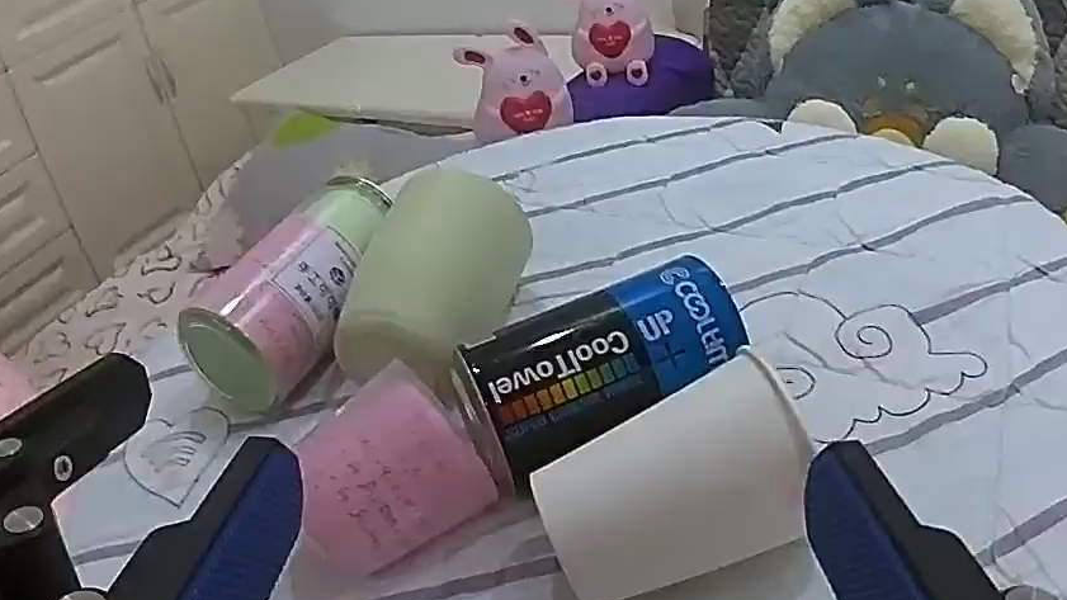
Compute the norm of the vector from the pink cup @ column 390, row 475 to the white paper cup @ column 700, row 480.
Answer: 10.9 cm
How far away from the viewer does the pink cup @ column 390, row 475 sit?
Answer: 26.7 cm
What is the real-world size of the white paper cup @ column 700, row 480 at its longest?
Answer: 8.6 cm
Depth to the white paper cup @ column 700, row 480, please.
Answer: 23.4 cm
